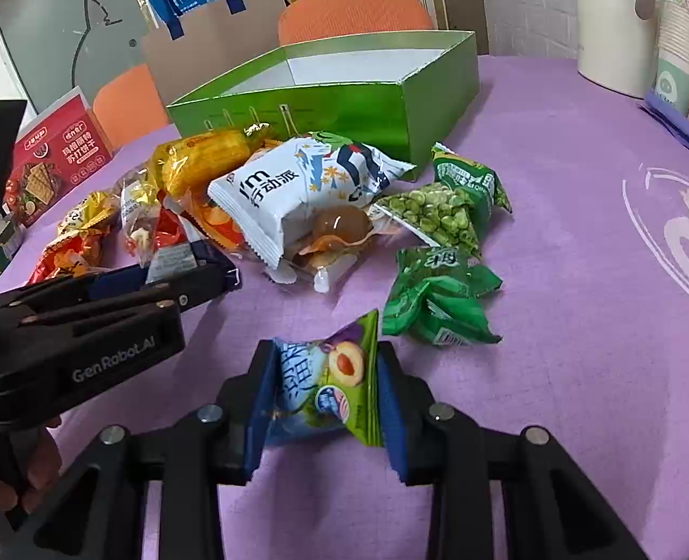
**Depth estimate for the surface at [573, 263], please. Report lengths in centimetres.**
14.1 cm

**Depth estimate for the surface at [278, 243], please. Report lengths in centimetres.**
14.7 cm

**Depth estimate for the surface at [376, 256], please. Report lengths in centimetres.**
17.1 cm

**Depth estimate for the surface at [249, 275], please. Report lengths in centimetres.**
18.2 cm

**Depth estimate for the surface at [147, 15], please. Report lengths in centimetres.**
68.7 cm

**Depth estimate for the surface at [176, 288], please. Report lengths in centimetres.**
13.2 cm

